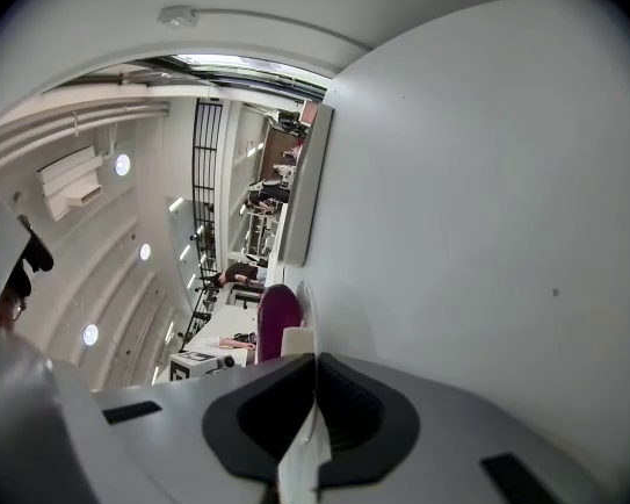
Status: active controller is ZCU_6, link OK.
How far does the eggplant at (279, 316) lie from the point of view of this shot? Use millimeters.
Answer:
Measured from the camera, the eggplant at (279, 316) is 150 mm away.
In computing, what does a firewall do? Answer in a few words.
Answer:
Filters network traffic
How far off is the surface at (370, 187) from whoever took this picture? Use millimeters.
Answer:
Along the camera's viewing axis, the surface at (370, 187) is 143 mm out.
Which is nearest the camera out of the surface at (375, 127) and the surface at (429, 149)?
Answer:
Weighing the surface at (375, 127) against the surface at (429, 149) for camera distance, the nearer is the surface at (429, 149).
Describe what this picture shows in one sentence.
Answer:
A sideways wide-angle view shows a black gripper over a pale surface, with a dark purple rounded object and a whitish object near its tips and a large white room with people in the background.
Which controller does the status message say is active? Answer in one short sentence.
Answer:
The active controller is ZCU_6.
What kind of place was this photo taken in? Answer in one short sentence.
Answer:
It was taken indoors in a large white room with ceiling lights.
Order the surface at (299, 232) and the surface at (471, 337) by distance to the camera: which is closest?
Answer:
From the camera's viewpoint, the closer of the surface at (299, 232) and the surface at (471, 337) is the surface at (471, 337).
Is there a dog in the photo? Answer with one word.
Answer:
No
